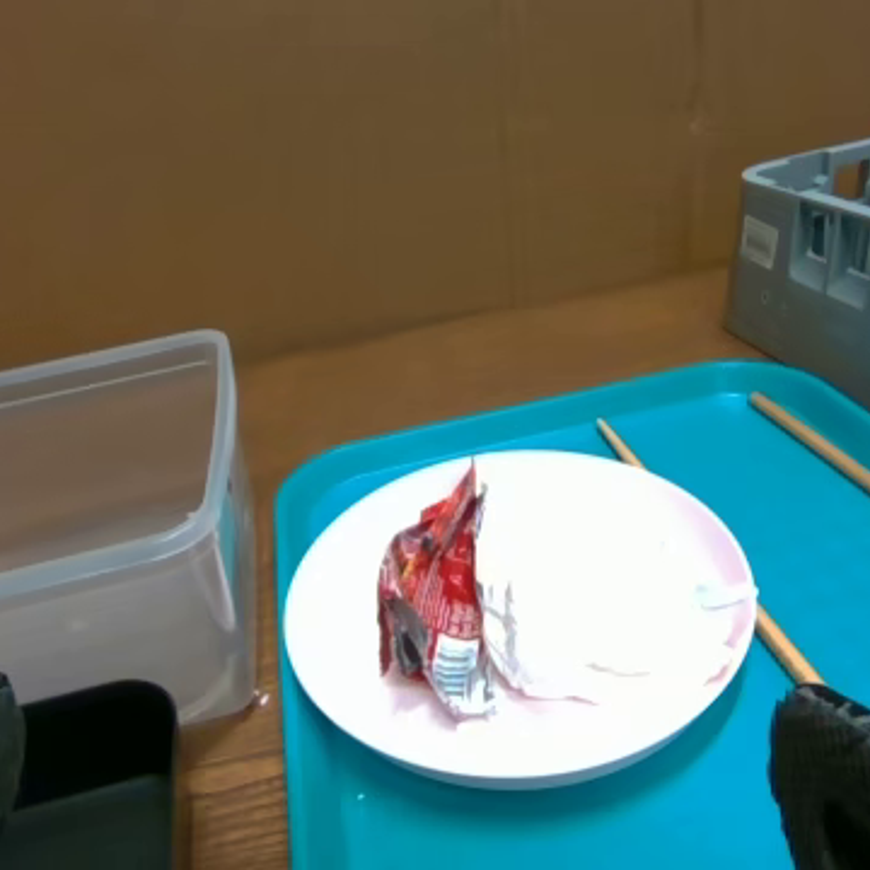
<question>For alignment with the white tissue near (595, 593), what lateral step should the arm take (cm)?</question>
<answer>Probably 8.2 centimeters to the right.</answer>
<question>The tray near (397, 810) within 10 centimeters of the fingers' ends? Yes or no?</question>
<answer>no</answer>
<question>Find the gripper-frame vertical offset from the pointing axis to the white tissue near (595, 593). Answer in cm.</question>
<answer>Shift 13.3 centimeters down.</answer>
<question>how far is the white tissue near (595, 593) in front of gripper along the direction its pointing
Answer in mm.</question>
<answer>199 millimeters forward.</answer>
